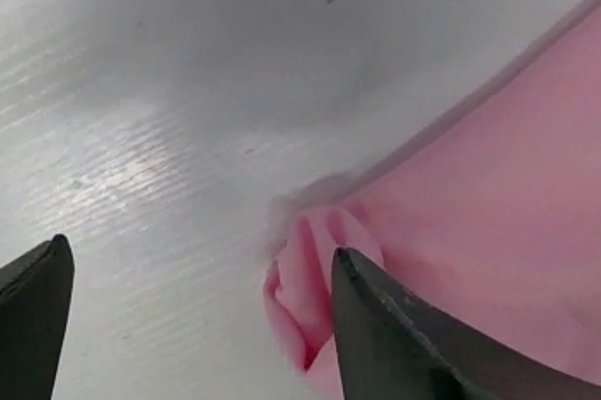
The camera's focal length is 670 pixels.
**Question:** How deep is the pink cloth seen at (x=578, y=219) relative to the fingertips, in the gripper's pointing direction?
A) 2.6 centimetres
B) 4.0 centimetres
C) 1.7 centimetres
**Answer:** B)

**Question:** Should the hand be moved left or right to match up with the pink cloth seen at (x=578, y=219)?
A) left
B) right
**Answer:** B)

